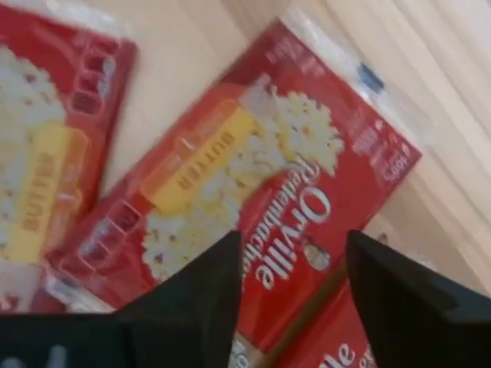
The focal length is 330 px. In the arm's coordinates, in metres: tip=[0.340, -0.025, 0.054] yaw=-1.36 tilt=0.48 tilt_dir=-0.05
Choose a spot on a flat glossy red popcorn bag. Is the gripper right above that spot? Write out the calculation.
Flat glossy red popcorn bag: pixel (248, 184)
Spot straight below the gripper: (275, 235)
Offset right in the picture ≈ -0.014 m
Offset up in the picture ≈ 0.025 m
Picture right, in the arm's axes = (cos(yaw), sin(yaw)) = (cos(-1.36), sin(-1.36)) = (0.209, -0.978)
Picture up, in the arm's axes = (-sin(yaw), cos(yaw)) = (0.978, 0.209)
Move = offset right × picture right + offset up × picture up = -0.014 × (0.209, -0.978) + 0.025 × (0.978, 0.209) = (0.022, 0.019) m
Target = tip + move = (0.340, -0.025) + (0.022, 0.019) = (0.362, -0.006) m
Distance to move = √(0.022² + 0.019²) = 0.029 m
Lined up (within 0.02 m)? 0.029 ≥ 0.02, so no
